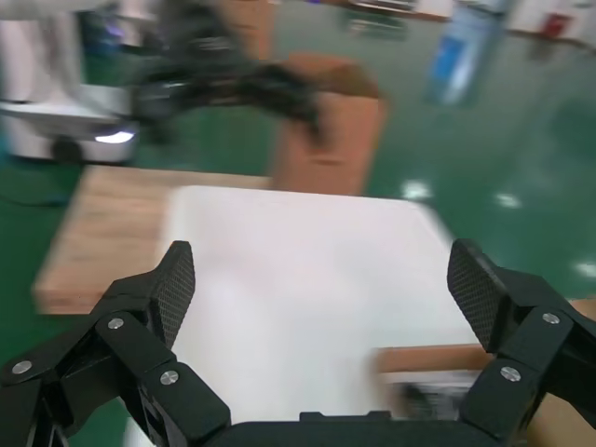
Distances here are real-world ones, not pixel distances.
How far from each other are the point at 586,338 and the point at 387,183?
7.456ft

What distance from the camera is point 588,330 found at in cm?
9.6

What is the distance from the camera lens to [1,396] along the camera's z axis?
7.9 centimetres

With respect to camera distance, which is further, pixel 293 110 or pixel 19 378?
pixel 293 110

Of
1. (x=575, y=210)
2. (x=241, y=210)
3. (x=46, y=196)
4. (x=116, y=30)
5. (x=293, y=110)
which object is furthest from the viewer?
(x=116, y=30)

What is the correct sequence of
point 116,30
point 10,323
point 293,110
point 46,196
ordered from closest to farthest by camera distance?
point 293,110
point 10,323
point 46,196
point 116,30

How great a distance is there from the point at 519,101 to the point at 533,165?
1250mm

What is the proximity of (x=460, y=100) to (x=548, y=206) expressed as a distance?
150.5cm

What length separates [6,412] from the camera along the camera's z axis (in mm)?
75

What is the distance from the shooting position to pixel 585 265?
1962 millimetres

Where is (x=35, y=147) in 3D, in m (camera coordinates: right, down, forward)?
(-1.249, -0.362, 1.925)

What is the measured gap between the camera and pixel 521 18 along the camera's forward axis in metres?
5.853

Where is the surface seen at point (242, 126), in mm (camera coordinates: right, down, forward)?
(-359, -629, 2635)

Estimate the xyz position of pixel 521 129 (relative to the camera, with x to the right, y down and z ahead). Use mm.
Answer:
(1784, -749, 3237)

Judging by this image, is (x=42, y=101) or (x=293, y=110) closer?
(x=293, y=110)

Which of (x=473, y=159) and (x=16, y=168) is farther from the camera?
(x=473, y=159)

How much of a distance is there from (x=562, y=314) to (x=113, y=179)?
1.940m

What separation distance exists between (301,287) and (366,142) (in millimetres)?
718

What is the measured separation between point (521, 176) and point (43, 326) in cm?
270.9

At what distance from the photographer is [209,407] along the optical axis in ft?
0.245

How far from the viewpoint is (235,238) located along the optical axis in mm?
767

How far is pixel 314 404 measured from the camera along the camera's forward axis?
52.9cm

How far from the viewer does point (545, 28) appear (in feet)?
19.138
